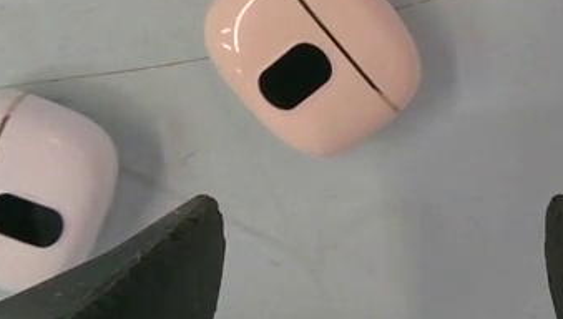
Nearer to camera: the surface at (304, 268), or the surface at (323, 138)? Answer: the surface at (323, 138)
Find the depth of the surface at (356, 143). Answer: 0.189 m
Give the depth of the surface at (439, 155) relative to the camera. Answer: 0.208 m
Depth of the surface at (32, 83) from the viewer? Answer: 0.206 m
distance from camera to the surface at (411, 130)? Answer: 0.205 m
